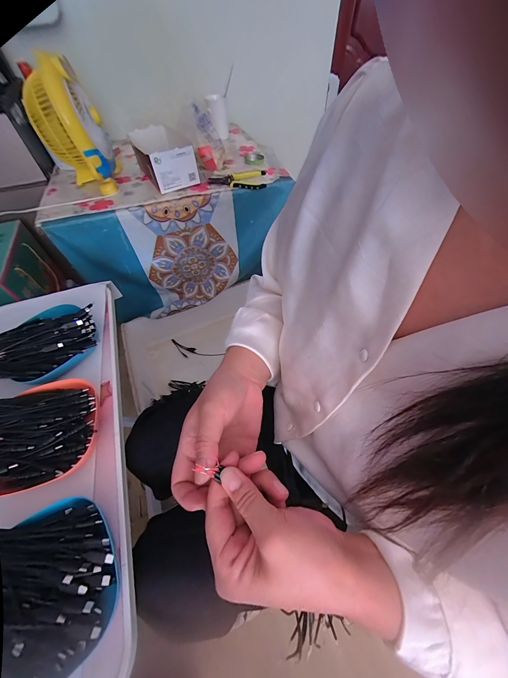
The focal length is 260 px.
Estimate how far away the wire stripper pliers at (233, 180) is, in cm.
77.1
